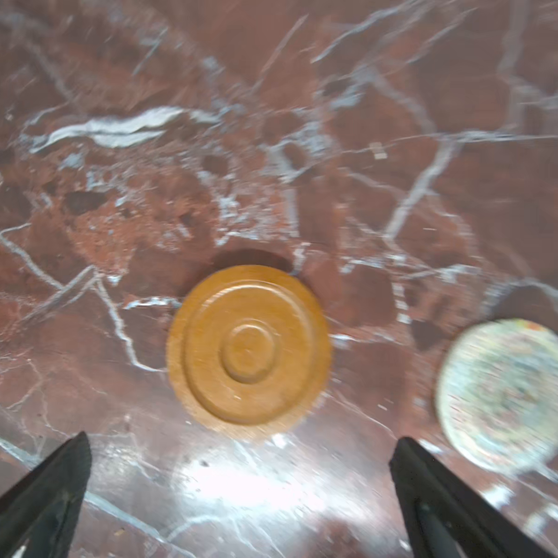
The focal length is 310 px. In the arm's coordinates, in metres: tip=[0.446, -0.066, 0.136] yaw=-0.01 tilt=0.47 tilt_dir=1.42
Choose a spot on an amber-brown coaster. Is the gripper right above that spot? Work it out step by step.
Amber-brown coaster: pixel (249, 347)
Where the gripper would land: (223, 358)
Error right in the image ≈ 0.017 m
Error up in the image ≈ 0.006 m
Image right, in the arm's axes = (cos(yaw), sin(yaw)) = (cos(-0.01), sin(-0.01)) = (1.000, -0.010)
Image up, in the arm's axes = (-sin(yaw), cos(yaw)) = (0.010, 1.000)
Move = error right × image right + error up × image up = 0.017 × (1.000, -0.010) + 0.006 × (0.010, 1.000) = (0.017, 0.006) m
Goal = tip + move = (0.446, -0.066) + (0.017, 0.006) = (0.463, -0.060) m
Length of the move = √(0.017² + 0.006²) = 0.018 m
Lined up (within 0.02 m)? 0.018 < 0.02, so yes
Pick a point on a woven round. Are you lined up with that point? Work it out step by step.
Woven round: pixel (509, 390)
Where the gripper would land: (223, 358)
Error right in the image ≈ 0.207 m
Error up in the image ≈ -0.026 m
Image right, in the arm's axes = (cos(yaw), sin(yaw)) = (cos(-0.01), sin(-0.01)) = (1.000, -0.010)
Image up, in the arm's axes = (-sin(yaw), cos(yaw)) = (0.010, 1.000)
Move = error right × image right + error up × image up = 0.207 × (1.000, -0.010) + (-0.026) × (0.010, 1.000) = (0.207, -0.028) m
Goal = tip + move = (0.446, -0.066) + (0.207, -0.028) = (0.653, -0.094) m
Length of the move = √(0.207² + (-0.028)²) = 0.209 m
Lined up (within 0.02 m)? 0.209 ≥ 0.02, so no
